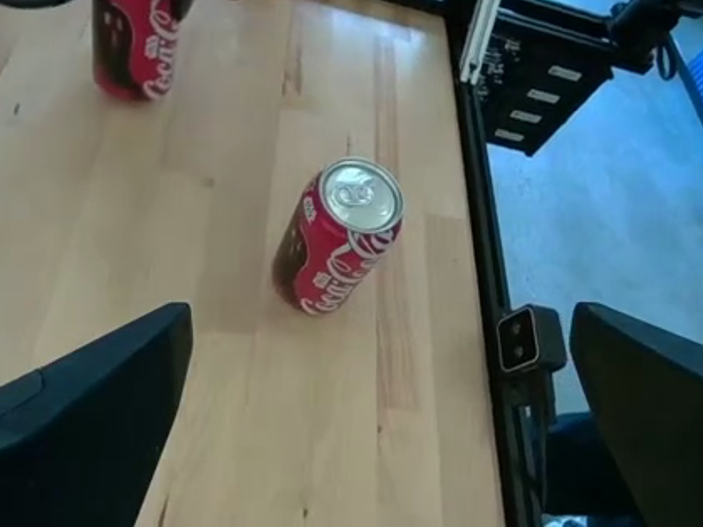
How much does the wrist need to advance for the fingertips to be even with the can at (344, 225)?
about 205mm

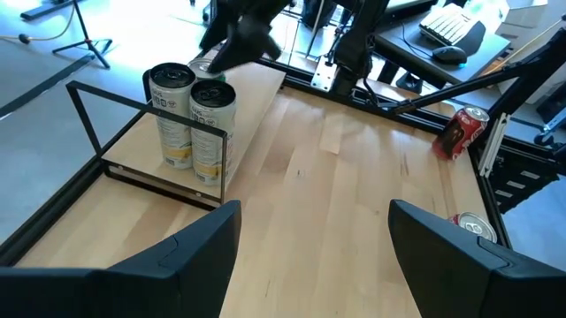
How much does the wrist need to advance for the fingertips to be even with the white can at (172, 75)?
about 270mm

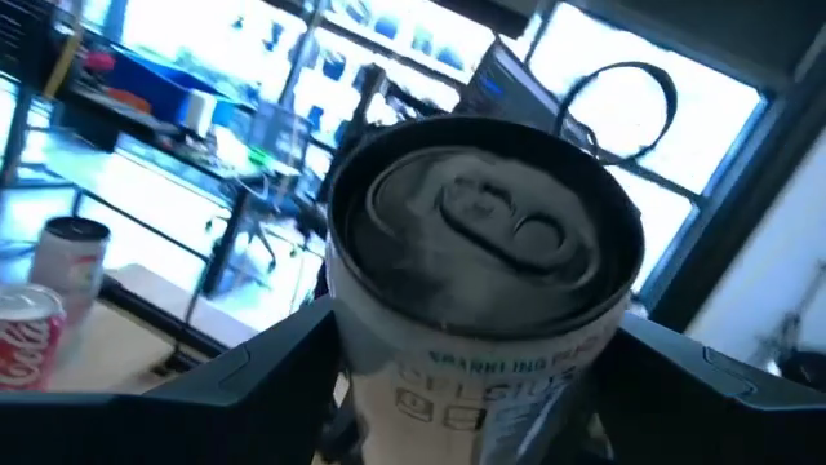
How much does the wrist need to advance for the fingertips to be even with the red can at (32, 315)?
about 196mm

